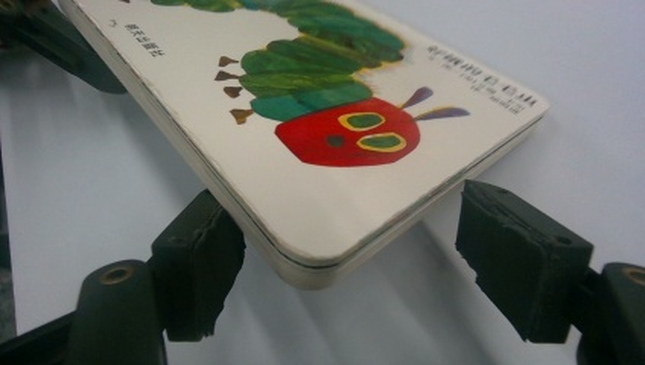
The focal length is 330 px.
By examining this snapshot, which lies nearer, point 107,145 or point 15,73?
point 107,145

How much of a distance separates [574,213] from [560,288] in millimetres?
49

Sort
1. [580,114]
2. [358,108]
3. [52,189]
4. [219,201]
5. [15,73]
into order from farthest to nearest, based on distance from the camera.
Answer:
[15,73] > [52,189] > [580,114] > [358,108] > [219,201]

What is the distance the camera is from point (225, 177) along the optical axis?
8.4 centimetres

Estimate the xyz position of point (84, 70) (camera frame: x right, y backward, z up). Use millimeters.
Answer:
(-129, -179, 62)

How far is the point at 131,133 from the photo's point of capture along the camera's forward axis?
0.577ft

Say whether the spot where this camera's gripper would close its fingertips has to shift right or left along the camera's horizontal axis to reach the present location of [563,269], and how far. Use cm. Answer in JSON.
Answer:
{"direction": "right", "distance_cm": 3.9}

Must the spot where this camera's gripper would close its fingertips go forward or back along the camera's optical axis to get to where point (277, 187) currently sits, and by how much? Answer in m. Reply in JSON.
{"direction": "back", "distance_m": 0.029}

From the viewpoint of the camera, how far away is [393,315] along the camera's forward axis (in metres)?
0.109

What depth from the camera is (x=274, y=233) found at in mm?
75

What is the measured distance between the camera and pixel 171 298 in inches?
2.74

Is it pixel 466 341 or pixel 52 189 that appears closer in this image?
pixel 466 341

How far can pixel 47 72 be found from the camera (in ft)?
0.714

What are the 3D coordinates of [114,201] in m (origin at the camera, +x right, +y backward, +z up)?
(-0.097, -0.154, -0.008)

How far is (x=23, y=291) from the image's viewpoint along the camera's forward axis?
135mm

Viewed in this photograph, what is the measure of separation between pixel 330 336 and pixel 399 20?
0.575 feet

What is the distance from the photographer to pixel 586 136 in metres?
0.135

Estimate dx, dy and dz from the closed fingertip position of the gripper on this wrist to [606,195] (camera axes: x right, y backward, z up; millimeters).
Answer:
(97, -9, 4)

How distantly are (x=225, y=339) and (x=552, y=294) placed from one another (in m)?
0.097

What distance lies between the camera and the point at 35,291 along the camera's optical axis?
134mm

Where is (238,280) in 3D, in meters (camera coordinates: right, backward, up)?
(-0.029, -0.115, -0.034)

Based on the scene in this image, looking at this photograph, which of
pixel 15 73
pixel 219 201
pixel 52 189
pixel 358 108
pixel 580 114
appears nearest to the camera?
pixel 219 201

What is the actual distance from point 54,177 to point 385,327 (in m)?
0.176

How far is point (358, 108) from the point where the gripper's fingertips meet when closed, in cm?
3.4

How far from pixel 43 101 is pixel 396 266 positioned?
0.230 m

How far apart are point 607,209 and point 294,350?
122mm

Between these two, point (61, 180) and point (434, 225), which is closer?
point (434, 225)
